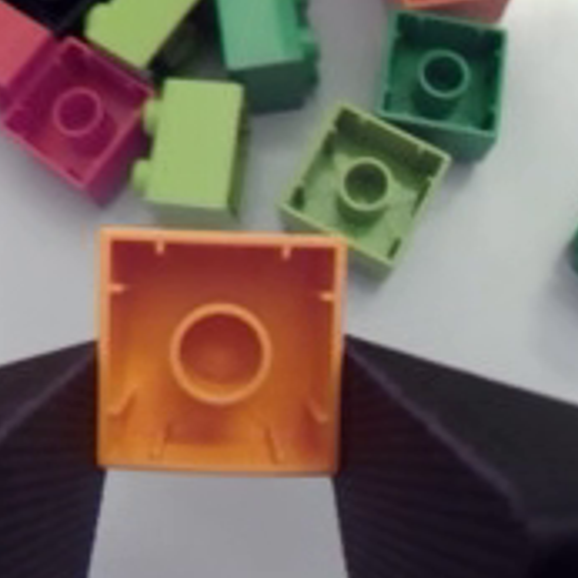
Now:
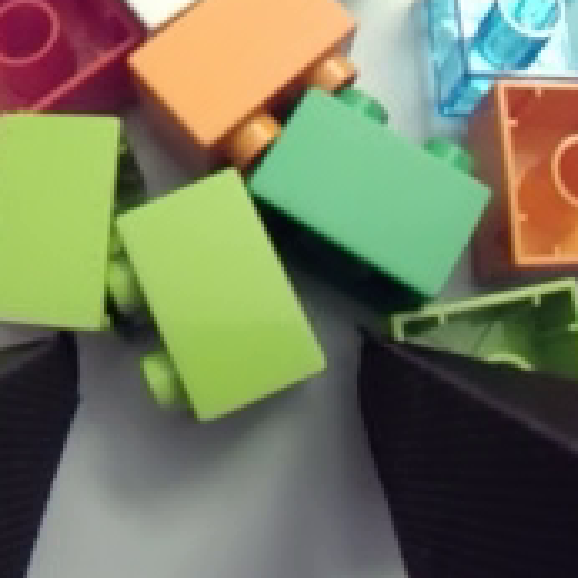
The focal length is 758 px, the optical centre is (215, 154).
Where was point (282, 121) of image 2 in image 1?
out of view
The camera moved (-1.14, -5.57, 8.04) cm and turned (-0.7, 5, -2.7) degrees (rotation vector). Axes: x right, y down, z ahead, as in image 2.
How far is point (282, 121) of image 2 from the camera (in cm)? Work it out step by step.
Match in image 1: out of view, so can't triangulate
Estimated depth: about 12.1 cm
